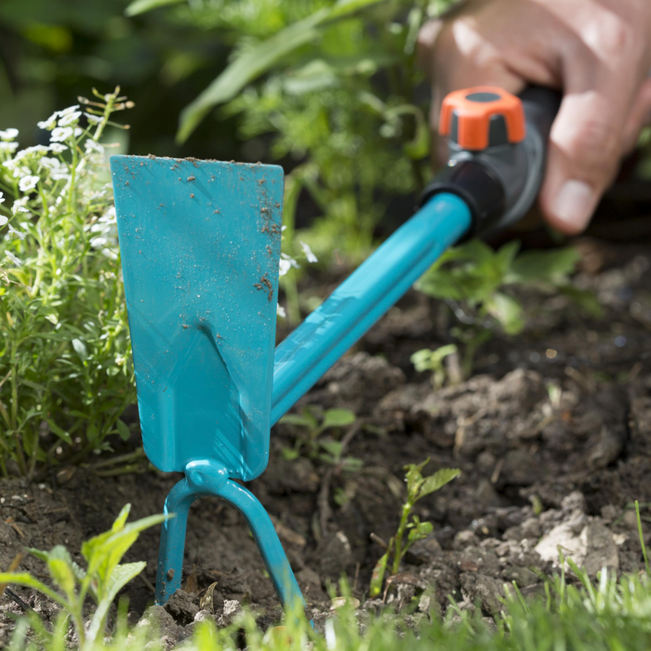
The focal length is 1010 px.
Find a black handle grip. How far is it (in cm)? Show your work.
Location: (501, 168)
Edges: (470, 235), (559, 94)
Apparent size = √((559 - 470)² + (235 - 94)²) = 167 px
Actual size ≈ 10.0 cm
Distance = focal length · actual size / apparent size = 1010 · 10.0 / 167 = 60.5 cm
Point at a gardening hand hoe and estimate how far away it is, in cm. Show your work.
Location: (237, 292)
Edges: (144, 426), (550, 91)
Apparent size = √((550 - 144)² + (426 - 91)²) = 526 px
Actual size ≈ 23.5 cm
Distance = focal length · actual size / apparent size = 1010 · 23.5 / 526 = 45.1 cm
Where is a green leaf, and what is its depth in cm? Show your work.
Location: (249, 69)
Edges: (177, 134), (335, 6)
Apparent size = √((335 - 177)² + (134 - 6)²) = 203 px
Actual size ≈ 13.5 cm
Distance = focal length · actual size / apparent size = 1010 · 13.5 / 203 = 67.2 cm
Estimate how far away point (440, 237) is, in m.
0.554
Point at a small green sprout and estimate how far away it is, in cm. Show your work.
Location: (494, 288)
Edges: (423, 292), (574, 270)
Apparent size = √((574 - 423)² + (292 - 270)²) = 153 px
Actual size ≈ 10.2 cm
Distance = focal length · actual size / apparent size = 1010 · 10.2 / 153 = 67.3 cm
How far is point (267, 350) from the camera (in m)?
0.442
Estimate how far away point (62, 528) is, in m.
0.479
